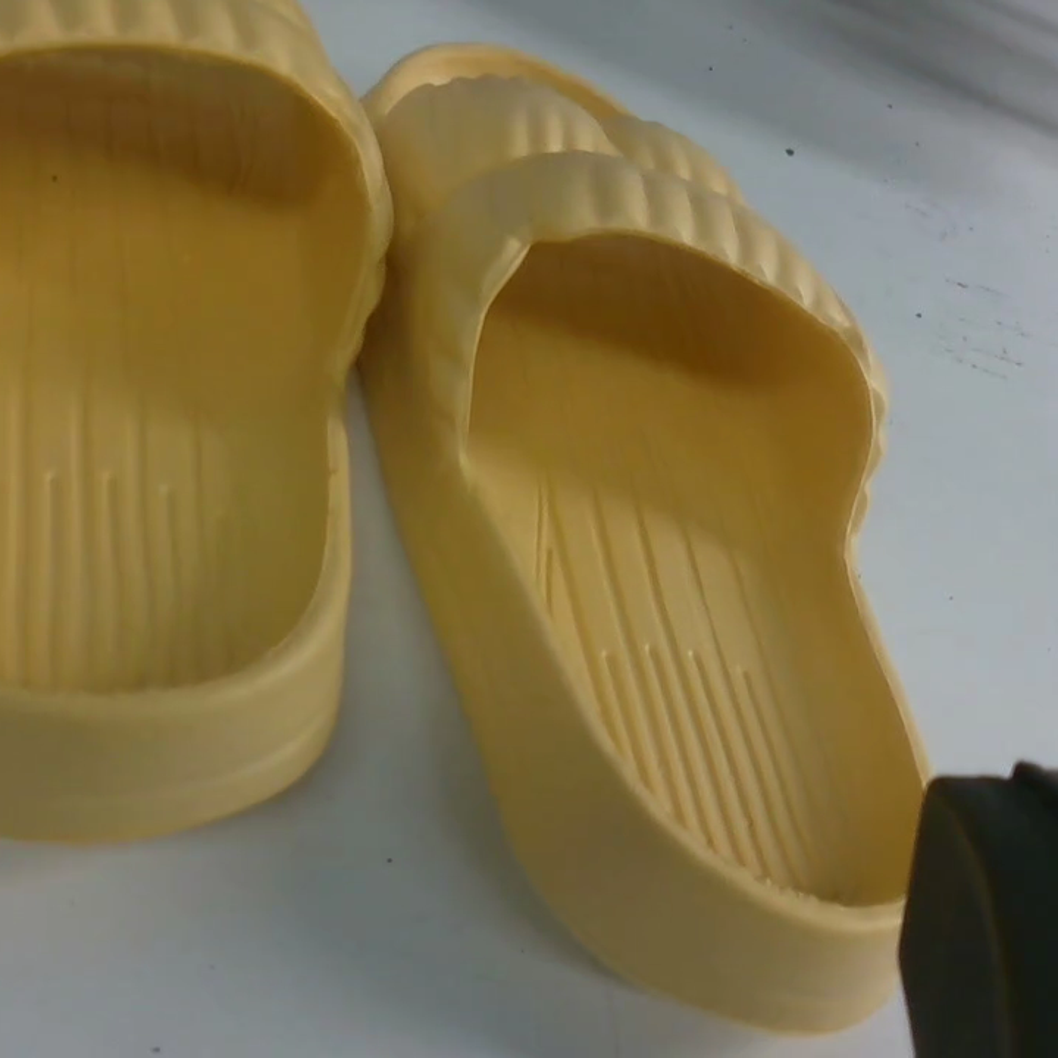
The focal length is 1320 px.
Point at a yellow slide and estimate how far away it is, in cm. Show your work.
Pixel: (661, 589)
Edges: (412, 564), (865, 511)
Span in pixels = √((865 − 412)² + (564 − 511)²) = 456 px
Real span ≈ 9.4 cm
Distance from the camera = focal length × real span ÷ span in pixels = 1320 × 9.4 ÷ 456 = 27.2 cm
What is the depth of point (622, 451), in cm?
28.1
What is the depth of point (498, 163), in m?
0.26
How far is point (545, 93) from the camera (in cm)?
28.3
